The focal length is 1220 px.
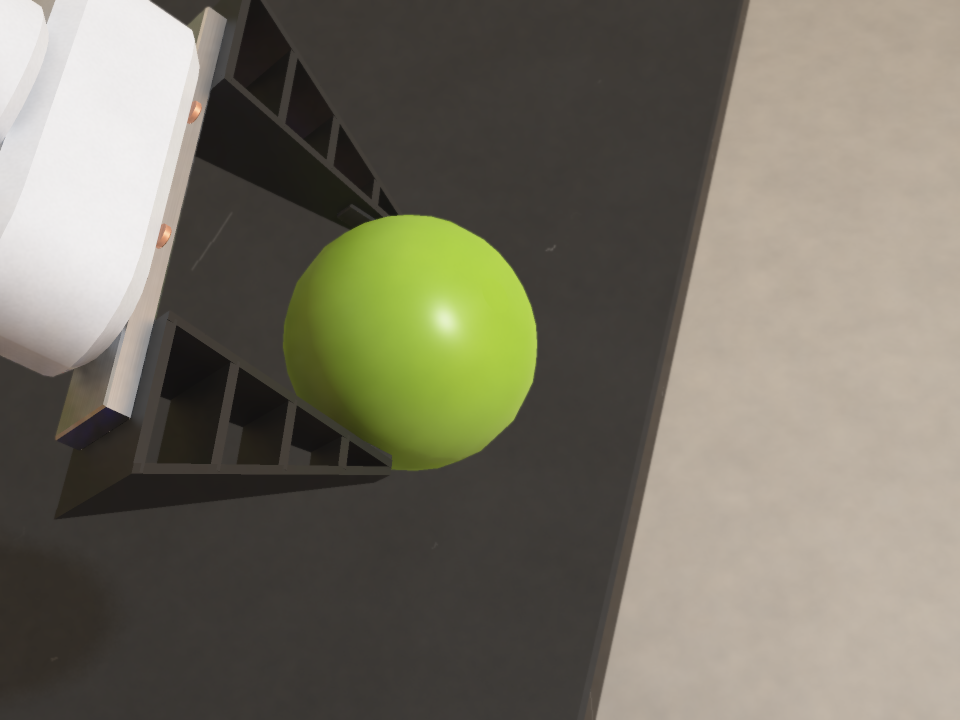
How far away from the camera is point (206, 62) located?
273mm

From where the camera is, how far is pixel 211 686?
432 mm

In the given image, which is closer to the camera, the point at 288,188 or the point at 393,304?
the point at 393,304

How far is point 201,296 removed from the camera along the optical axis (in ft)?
1.94

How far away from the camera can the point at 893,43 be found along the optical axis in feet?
6.24

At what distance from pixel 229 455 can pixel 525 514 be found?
131 mm

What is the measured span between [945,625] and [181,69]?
3.531 feet

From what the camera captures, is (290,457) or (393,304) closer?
(393,304)

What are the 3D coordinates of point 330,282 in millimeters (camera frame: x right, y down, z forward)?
(-33, -17, 272)

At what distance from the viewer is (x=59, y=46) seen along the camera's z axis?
0.23 meters

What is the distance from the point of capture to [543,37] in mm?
737

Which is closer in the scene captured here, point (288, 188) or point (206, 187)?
point (288, 188)

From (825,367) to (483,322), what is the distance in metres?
1.21

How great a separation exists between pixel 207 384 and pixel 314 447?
33 mm

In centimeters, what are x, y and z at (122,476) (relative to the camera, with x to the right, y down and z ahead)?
(-6.3, 2.1, 21.4)

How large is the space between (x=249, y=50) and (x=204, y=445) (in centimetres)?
11.2

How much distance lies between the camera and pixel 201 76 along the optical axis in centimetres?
27.0

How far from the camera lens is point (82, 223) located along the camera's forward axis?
0.718ft

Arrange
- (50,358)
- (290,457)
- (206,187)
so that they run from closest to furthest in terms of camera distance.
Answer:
(50,358) → (290,457) → (206,187)

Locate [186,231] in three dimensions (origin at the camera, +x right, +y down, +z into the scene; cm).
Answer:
(-15.2, -6.7, 63.2)

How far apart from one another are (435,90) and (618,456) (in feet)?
0.99

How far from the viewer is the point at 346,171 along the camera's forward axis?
1.012 feet

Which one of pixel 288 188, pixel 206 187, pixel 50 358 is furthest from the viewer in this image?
pixel 206 187
